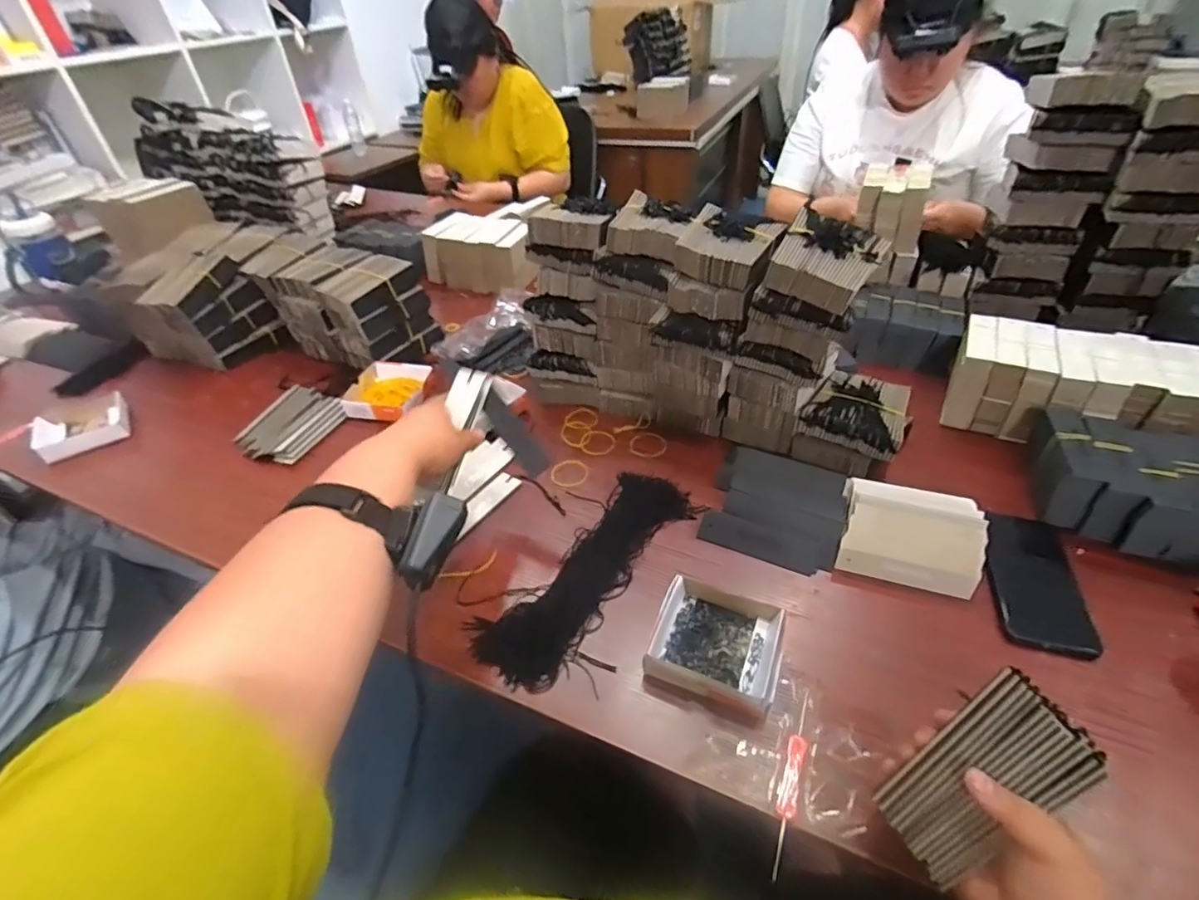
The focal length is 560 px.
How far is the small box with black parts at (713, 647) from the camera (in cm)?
53.0
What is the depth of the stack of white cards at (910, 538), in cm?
61.6
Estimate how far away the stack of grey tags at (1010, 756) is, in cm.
36.9
